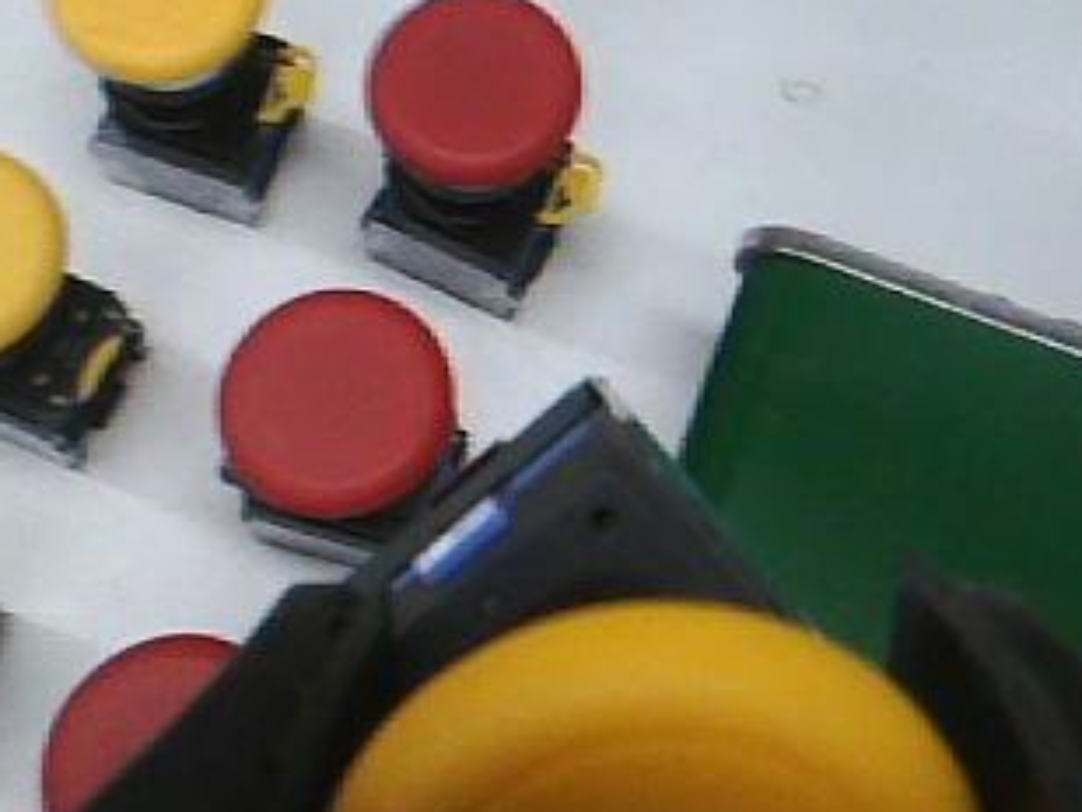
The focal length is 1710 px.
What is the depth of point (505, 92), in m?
0.295
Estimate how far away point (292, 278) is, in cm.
35.8
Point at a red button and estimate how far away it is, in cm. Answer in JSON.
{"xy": [470, 82], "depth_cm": 29.5}
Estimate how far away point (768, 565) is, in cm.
27.8
